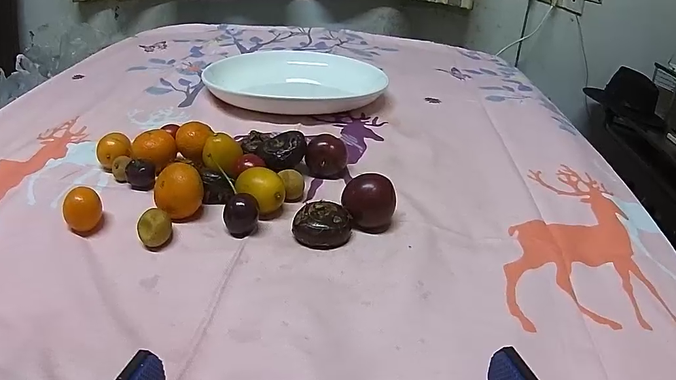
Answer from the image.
Question: The white plate near (x=266, y=82) is the goal; which way does the dark round fruit near (x=367, y=197) move relative to the camera: farther or closer?
Answer: Farther.

Question: What 3D move in camera directions (left/right, up/down, forward/back) takes the small yellow fruit near (x=258, y=182) to the position of the dark round fruit near (x=367, y=197)? Measure in mm. Roughly is fine.
Answer: 81 mm right, 12 mm down and 6 mm back.

Question: To head to the dark round fruit near (x=367, y=197), should the white plate near (x=266, y=82) move down or up in the image?
Answer: Down.

Question: Hey, can you tell me if the dark round fruit near (x=367, y=197) is narrower than 70 mm? Yes or no?
Answer: Yes.

